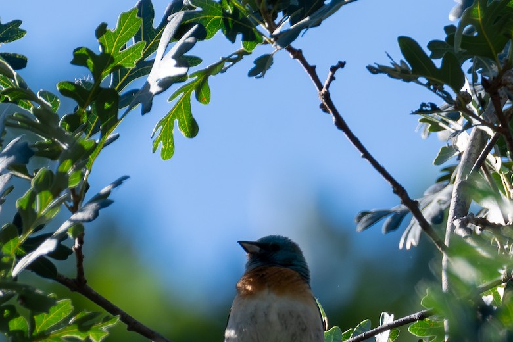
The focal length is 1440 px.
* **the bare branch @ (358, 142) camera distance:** 65.1 cm.
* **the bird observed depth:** 87.3 cm.
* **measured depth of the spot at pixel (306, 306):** 87.9 cm.
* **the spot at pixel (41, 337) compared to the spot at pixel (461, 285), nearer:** The spot at pixel (461, 285).
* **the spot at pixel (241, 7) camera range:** 63.0 cm.
